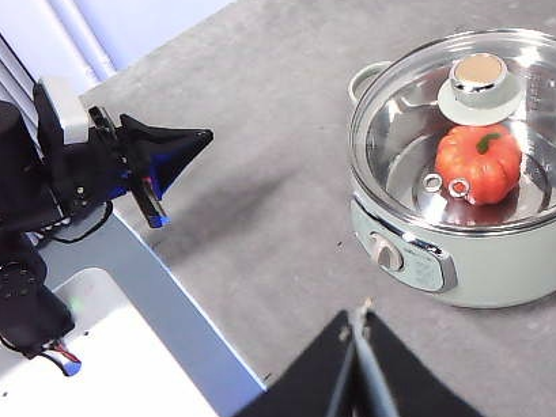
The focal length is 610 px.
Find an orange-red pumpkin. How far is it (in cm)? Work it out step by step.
Location: (480, 162)
Edge pixels: (434, 165), (519, 165)
Span in the image = 519 - 434 = 85 px
Physical span ≈ 7.8 cm
Depth = focal length · physical span / span in the image = 610 · 7.8 / 85 = 56.0 cm
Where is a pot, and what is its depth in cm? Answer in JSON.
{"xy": [509, 249], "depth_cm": 47.8}
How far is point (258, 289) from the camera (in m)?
0.631
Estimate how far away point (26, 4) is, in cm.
136.9
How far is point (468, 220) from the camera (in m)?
0.586
